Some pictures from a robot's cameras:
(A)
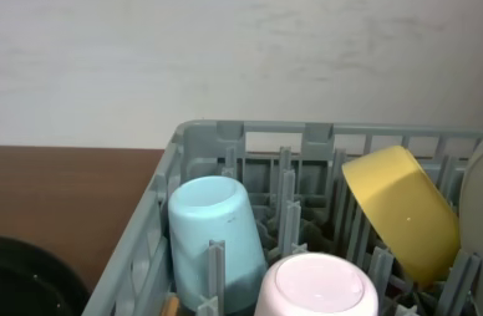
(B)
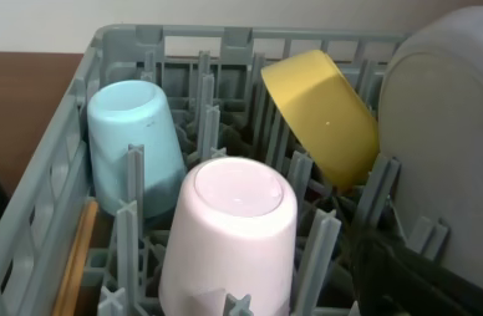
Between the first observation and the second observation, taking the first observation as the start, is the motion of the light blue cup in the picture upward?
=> yes
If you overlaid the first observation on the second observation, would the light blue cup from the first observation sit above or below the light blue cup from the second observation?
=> below
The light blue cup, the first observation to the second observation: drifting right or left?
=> left
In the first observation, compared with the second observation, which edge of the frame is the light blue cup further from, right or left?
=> left
